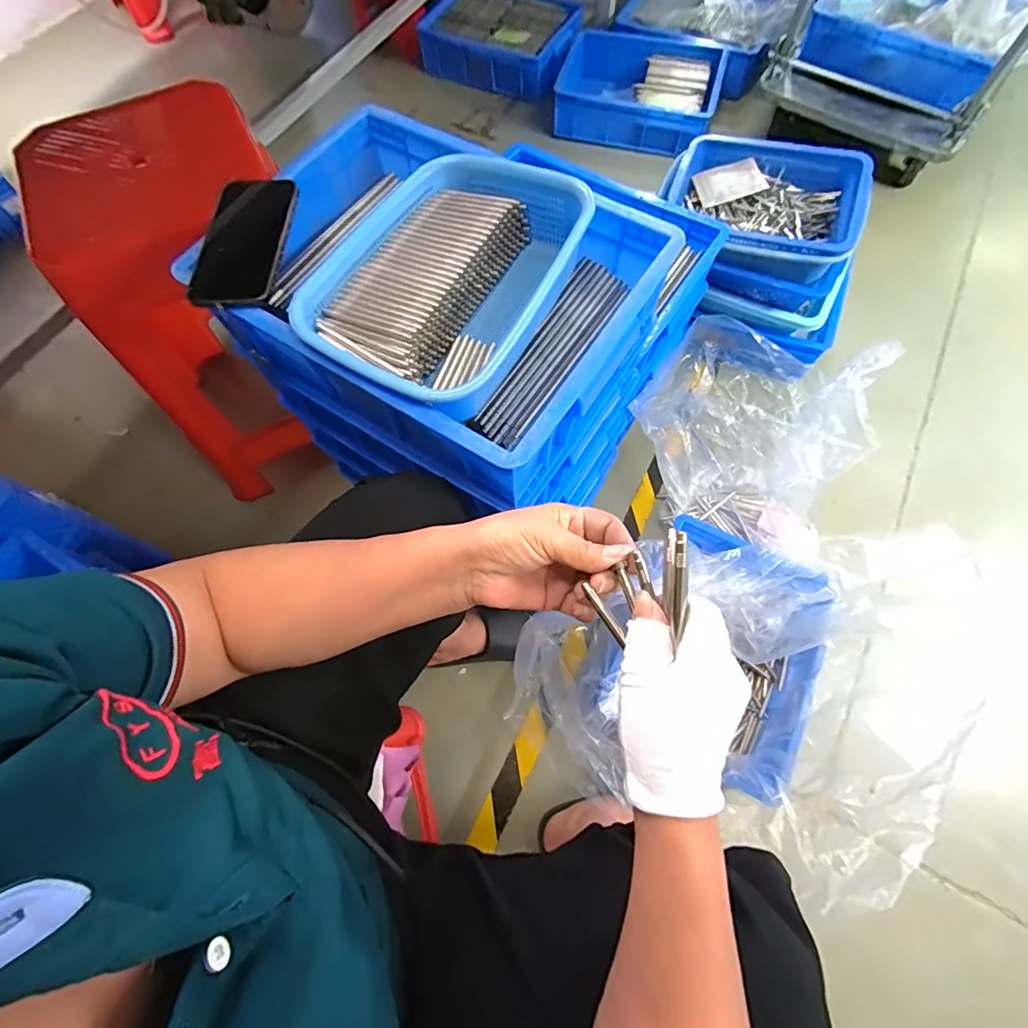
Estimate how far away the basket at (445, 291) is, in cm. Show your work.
Edges: (525, 166), (378, 385)
Real span ≈ 26.4 cm
Apparent span = √((525 − 378)² + (385 − 166)²) = 264 px
Focal length ≈ 480 px
Distance = focal length × real span / apparent span = 480 × 26.4 / 264 = 48.0 cm
